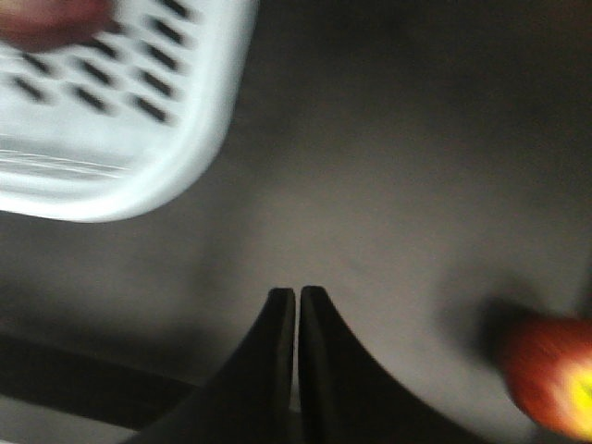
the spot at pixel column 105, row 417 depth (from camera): 10.4 in.
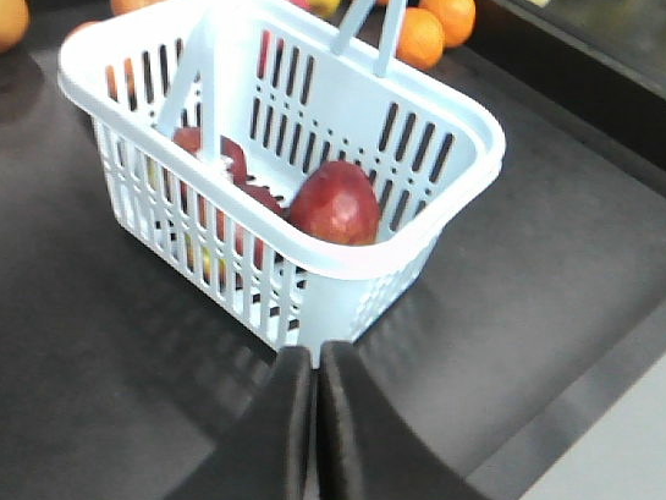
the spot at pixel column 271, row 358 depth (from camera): 17.1 in.
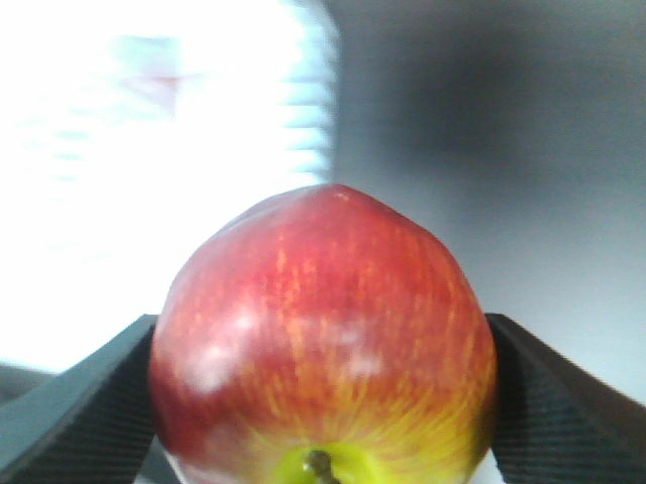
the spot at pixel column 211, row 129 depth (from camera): 11.8 in.
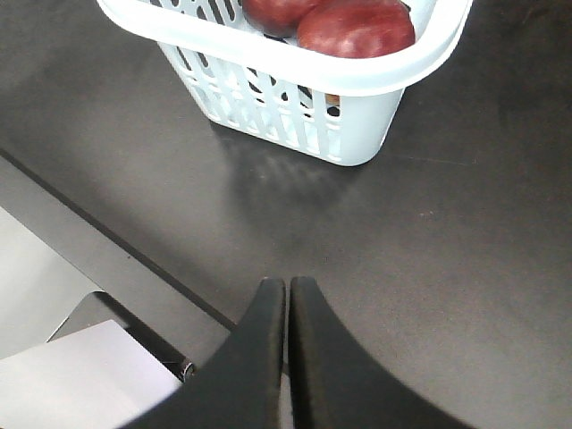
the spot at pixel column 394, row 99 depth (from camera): 10.0 in.
